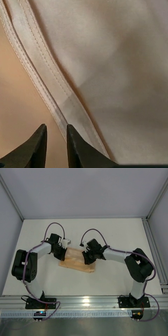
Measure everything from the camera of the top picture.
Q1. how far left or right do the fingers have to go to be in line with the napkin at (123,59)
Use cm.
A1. It comes to 4.5 cm to the right.

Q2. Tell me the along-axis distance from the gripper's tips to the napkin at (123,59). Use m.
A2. The napkin at (123,59): 0.022 m.

